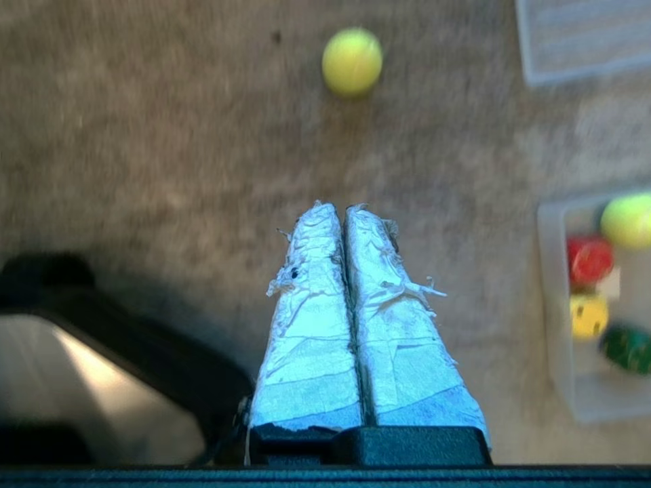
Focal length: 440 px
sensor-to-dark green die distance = 22 in.
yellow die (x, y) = <588, 316>
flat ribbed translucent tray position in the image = <603, 37>
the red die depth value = 21 in.
